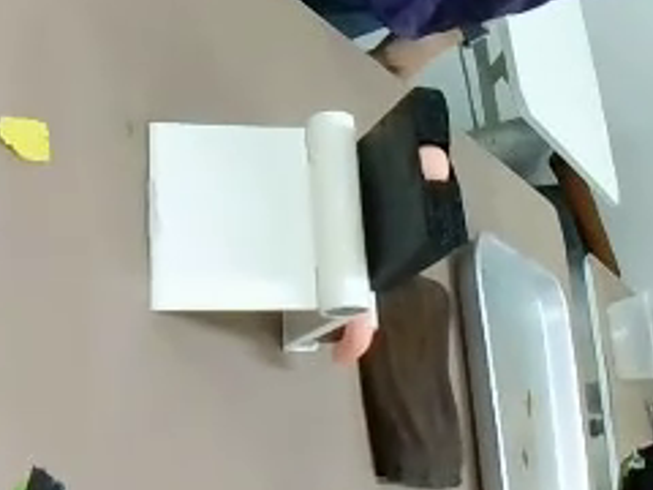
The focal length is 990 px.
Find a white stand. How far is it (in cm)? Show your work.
Pixel: (257, 210)
Edge pixels: (149, 242), (361, 228)
Size in the image = √((361 - 149)² + (242 - 228)²) = 212 px
Actual size ≈ 11.0 cm
Distance = focal length × actual size / size in the image = 990 × 11.0 / 212 = 51.4 cm
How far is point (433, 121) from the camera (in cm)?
51.2
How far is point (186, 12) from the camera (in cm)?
57.8
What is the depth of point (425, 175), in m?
0.50
